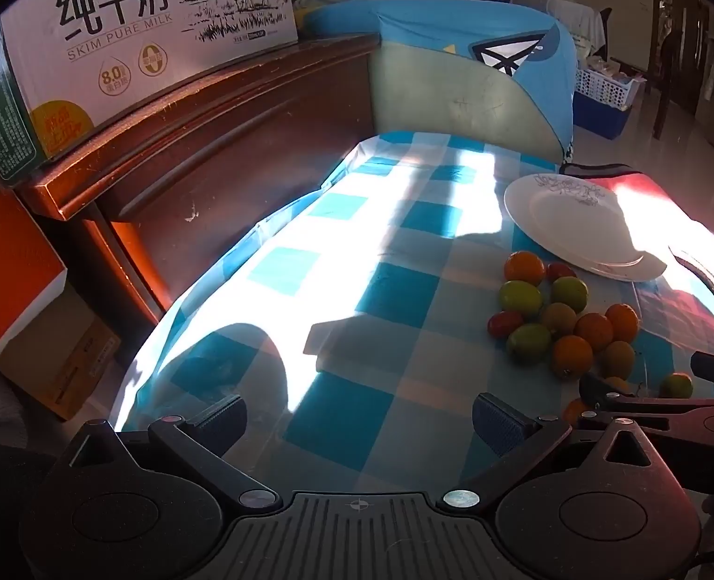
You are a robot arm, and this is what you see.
Input: What's the z-distance of the spot at (442, 142) from the camera?
Output: I'd estimate 49.1cm.
Input: Need depth of the spot at (109, 548) from the camera.
Output: Roughly 3.5cm from the viewpoint.
Input: what is distance of the spot at (256, 262) to the camera
Output: 33.1cm or so.
Input: Is the spot at (227, 205) less than 70cm out from the lens? True or false?
Output: true
Input: Q: distance between the spot at (442, 142) and the spot at (103, 283)?
Output: My estimate is 48.2cm.
Input: Check which of the spot at (186, 277) and the spot at (331, 546) is farther from the camera.
Output: The spot at (186, 277) is the more distant one.
Input: How far away from the viewer does the spot at (103, 283) sit?
Output: The spot at (103, 283) sits about 25.1cm away.
